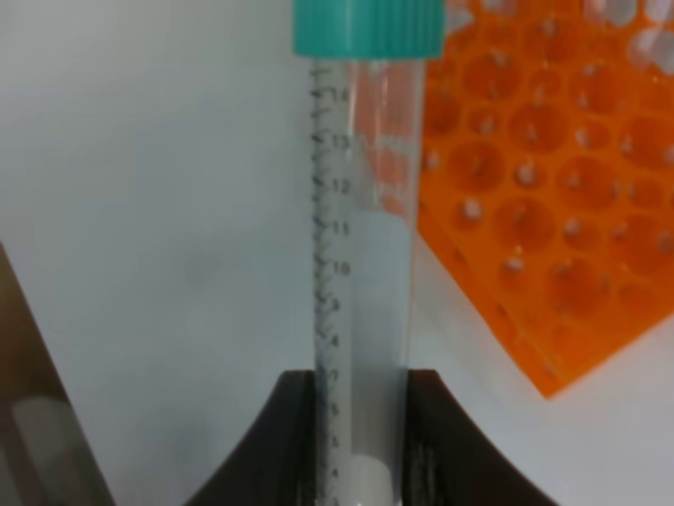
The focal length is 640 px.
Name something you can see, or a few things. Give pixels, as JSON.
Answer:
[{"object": "teal cap", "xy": [367, 27]}, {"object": "tube", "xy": [357, 211]}]

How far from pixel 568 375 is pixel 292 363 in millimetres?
139

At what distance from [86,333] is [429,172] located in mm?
211

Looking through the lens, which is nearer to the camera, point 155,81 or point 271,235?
point 271,235

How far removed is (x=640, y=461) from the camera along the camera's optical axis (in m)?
0.308

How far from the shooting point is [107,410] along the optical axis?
34.7 cm

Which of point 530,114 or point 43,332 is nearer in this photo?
point 530,114

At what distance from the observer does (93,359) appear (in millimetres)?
358

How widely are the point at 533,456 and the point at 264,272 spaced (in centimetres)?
17.0

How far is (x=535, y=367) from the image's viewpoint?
318 millimetres

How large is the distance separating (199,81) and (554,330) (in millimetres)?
266

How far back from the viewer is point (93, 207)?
390mm

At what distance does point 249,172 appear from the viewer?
0.386m

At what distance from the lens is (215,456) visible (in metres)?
0.331

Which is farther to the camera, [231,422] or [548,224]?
[231,422]

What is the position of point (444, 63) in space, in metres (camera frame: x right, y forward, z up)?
(0.054, 0.328, 0.097)

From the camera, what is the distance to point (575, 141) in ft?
1.013

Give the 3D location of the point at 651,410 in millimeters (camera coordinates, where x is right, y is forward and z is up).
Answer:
(152, 316, -76)
